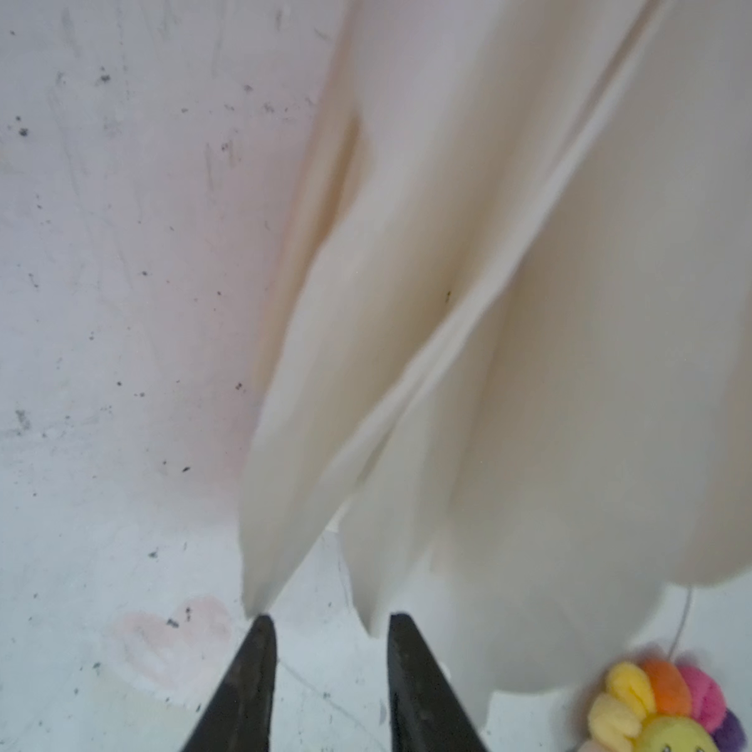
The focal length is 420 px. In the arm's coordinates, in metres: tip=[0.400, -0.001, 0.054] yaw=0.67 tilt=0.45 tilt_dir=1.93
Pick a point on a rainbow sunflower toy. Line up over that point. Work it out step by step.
Rainbow sunflower toy: at (659, 709)
Going straight down, the gripper lands at: (307, 556)
Offset right in the picture ≈ 0.126 m
Offset up in the picture ≈ -0.058 m
Picture right, in the arm's axes = (cos(yaw), sin(yaw)) = (cos(0.67), sin(0.67)) = (0.784, 0.621)
Picture up, in the arm's axes = (-sin(yaw), cos(yaw)) = (-0.621, 0.784)
Move = offset right * picture right + offset up * picture up = 0.126 * (0.784, 0.621) + (-0.058) * (-0.621, 0.784) = (0.135, 0.033) m
New position = tip + move = (0.400, -0.001) + (0.135, 0.033) = (0.535, 0.032) m
Distance to move = sqrt(0.135^2 + 0.033^2) = 0.139 m
Lined up to begin with (within 0.02 m)? 0.139 >= 0.02, so no
